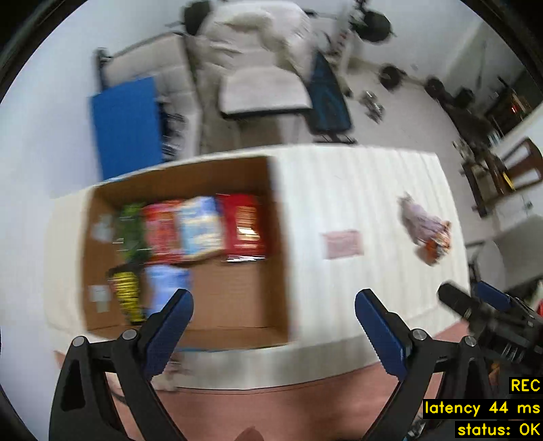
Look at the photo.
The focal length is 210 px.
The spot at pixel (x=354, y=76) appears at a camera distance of 147.6 cm.
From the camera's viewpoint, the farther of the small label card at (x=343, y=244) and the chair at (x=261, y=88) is the chair.
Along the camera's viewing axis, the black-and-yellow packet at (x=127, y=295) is 27.6 cm out.
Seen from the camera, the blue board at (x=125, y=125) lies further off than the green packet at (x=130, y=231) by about 27.2 cm.
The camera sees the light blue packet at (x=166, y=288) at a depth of 28.1 cm.
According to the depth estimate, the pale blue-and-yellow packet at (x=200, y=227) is 29.9 cm from the camera.
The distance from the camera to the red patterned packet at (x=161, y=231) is 31.3 cm.
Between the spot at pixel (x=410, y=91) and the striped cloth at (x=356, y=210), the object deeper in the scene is the spot at pixel (x=410, y=91).
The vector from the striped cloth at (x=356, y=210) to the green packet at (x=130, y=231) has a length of 40.9 cm.
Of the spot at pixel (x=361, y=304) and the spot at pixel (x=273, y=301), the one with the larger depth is the spot at pixel (x=273, y=301).
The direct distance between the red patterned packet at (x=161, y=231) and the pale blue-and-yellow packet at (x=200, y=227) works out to 8.0 cm.
